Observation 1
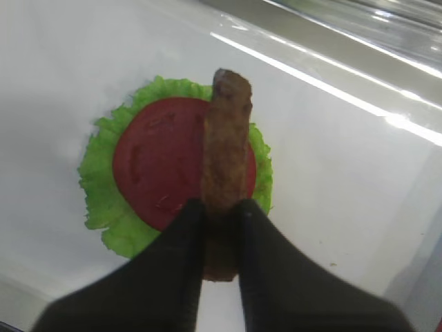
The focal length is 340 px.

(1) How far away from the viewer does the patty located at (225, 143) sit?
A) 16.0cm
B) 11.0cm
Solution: B
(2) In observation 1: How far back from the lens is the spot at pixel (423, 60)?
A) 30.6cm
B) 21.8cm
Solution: B
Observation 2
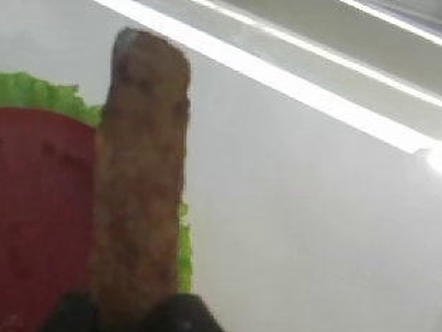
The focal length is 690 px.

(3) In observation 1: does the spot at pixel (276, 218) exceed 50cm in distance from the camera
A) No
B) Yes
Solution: A
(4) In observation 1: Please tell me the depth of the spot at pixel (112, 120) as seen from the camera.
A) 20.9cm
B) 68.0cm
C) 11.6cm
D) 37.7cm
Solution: A
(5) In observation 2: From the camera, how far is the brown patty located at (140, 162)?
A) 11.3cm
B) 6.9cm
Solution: A
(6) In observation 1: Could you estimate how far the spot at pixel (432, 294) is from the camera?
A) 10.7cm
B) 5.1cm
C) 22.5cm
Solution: C
